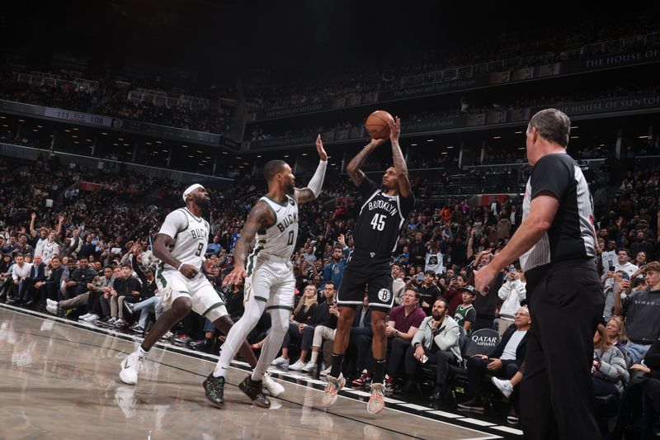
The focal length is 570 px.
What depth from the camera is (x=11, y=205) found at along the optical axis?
2617cm

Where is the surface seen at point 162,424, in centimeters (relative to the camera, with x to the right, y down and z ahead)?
(-106, 130, 363)

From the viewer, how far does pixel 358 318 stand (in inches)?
332

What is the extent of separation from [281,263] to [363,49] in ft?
131

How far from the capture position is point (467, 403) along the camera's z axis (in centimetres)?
630

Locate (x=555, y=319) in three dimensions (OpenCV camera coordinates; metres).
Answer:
(1.01, 0.45, 2.55)

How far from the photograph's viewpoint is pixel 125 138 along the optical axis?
42219mm

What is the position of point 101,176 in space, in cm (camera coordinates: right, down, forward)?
(-1508, -288, 3756)

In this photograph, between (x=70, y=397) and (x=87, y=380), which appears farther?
(x=87, y=380)

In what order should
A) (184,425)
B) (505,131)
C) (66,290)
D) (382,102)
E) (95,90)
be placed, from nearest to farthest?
(184,425) < (66,290) < (505,131) < (382,102) < (95,90)

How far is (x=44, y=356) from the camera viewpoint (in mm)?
5855

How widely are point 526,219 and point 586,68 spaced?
26374 millimetres

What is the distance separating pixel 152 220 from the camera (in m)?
26.4

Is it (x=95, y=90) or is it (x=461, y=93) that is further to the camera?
(x=95, y=90)

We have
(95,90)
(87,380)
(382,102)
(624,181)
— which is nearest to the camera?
(87,380)

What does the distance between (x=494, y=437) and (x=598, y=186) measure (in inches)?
608

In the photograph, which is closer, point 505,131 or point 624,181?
point 624,181

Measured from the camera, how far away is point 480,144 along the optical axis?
31.2 metres

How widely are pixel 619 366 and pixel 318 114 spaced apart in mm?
33696

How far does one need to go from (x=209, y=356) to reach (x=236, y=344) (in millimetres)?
3464

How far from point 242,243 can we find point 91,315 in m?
8.15

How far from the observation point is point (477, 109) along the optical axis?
31750 millimetres

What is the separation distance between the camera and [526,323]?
648 cm
